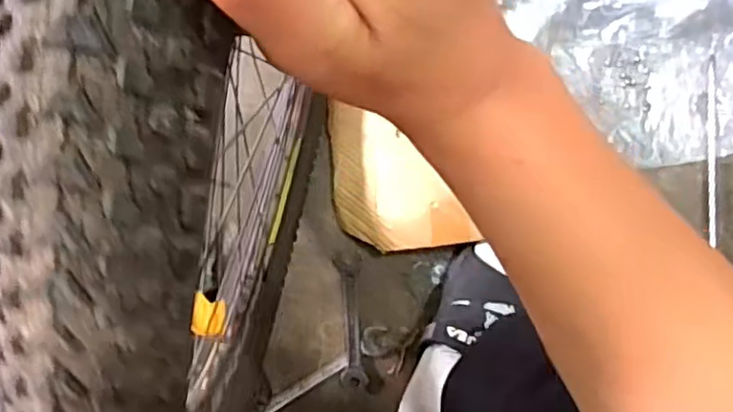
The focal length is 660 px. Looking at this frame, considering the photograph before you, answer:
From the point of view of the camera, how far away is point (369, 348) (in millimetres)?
789

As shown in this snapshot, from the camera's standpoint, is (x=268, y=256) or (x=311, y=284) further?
(x=311, y=284)

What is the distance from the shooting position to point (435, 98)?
0.19m

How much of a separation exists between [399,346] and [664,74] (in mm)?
454

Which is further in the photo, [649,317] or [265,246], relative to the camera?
[265,246]

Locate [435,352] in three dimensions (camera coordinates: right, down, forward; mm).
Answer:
(70, 150, 706)

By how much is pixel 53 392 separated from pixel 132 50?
94 mm

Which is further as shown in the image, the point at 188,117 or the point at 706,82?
the point at 706,82

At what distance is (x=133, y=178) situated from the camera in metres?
0.15

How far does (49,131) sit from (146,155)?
0.02m

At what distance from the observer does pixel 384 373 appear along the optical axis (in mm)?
792

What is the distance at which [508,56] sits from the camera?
8.32 inches

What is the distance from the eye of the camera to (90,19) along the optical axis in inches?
5.30

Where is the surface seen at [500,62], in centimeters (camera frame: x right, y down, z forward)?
(4.2, -4.5, 20.8)

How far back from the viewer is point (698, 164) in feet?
2.65

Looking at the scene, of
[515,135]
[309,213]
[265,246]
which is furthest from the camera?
[309,213]

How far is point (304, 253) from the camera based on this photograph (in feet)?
2.58

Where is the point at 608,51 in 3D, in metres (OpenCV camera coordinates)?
(0.290, -0.187, 0.804)

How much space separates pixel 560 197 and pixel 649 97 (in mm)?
668

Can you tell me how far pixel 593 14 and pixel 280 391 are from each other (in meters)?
0.58

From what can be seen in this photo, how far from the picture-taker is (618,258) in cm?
21.0

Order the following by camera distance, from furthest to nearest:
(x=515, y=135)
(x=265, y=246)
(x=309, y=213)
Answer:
1. (x=309, y=213)
2. (x=265, y=246)
3. (x=515, y=135)

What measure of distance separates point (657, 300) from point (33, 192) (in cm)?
18.0
